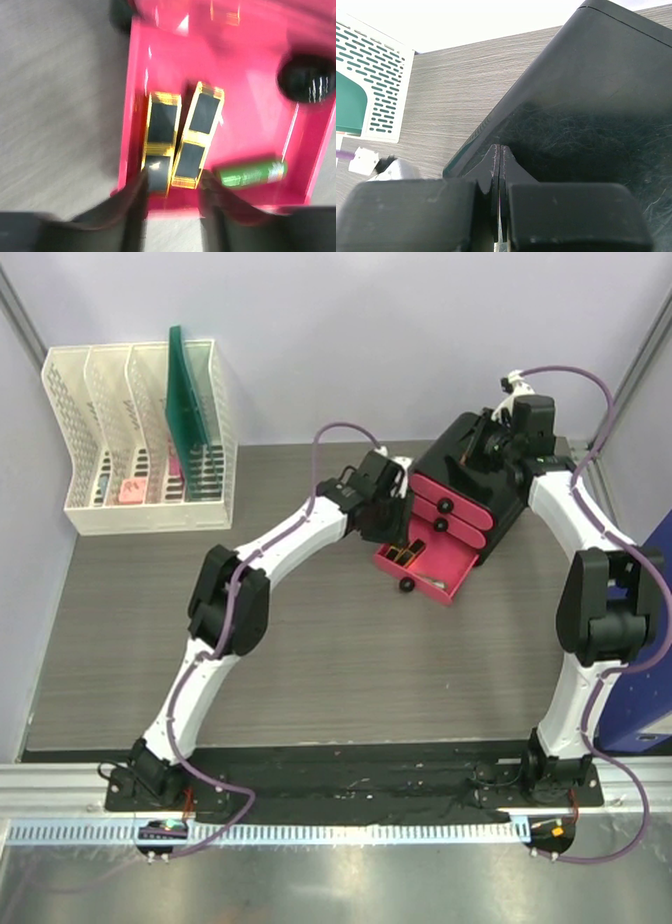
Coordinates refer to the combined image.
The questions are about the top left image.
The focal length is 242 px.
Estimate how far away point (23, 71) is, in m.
0.163
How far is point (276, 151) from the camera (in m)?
0.233
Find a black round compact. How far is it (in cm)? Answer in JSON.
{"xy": [308, 77], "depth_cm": 11.2}
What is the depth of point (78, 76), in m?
0.175
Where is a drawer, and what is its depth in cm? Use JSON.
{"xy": [242, 73], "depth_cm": 20.7}
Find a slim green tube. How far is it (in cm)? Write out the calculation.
Position in the image: (252, 173)
Endpoints: (250, 163), (255, 184)
Apparent size = √((255 - 250)² + (184 - 163)²) = 22 px
Physical size ≈ 2.0 cm
Distance from the camera = focal length × physical size / apparent size = 242 × 2.0 / 22 = 22.0 cm
